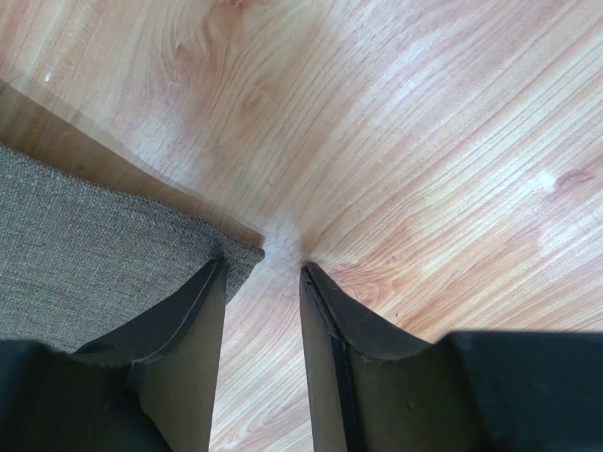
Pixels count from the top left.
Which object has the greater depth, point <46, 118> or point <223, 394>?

Point <223, 394>.

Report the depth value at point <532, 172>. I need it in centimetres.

14cm.

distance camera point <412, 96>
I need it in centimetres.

12cm.

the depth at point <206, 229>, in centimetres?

14cm.

